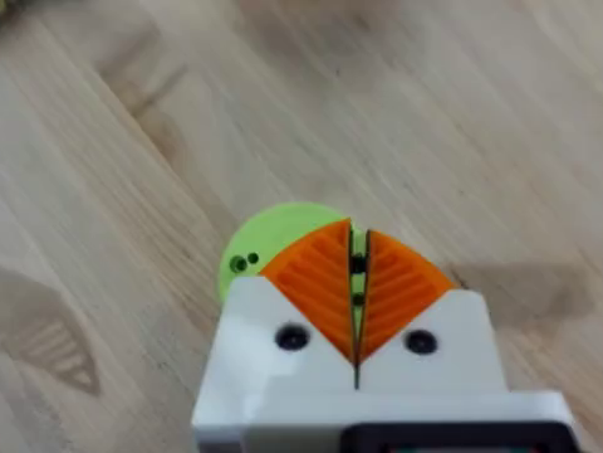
(1) Report the depth value at pixel <567, 320>. (Unit: cm) Leave out the unit.
Solution: 25.3
(2) How far would I have to move to get from pixel <290, 88> to pixel <78, 57> in a straight line? (Unit: cm) Leave out the unit.
Solution: 13.9
(3) How far away does pixel <78, 57> sit from the point where this was shot? (Unit: cm) Leave out the unit.
Solution: 30.8
(4) Could you check if pixel <290, 88> is closer to the camera than 20 cm?
Solution: No.
(5) Which one is less deep in the scene, pixel <310, 198> or pixel <447, 300>?
Solution: pixel <447, 300>
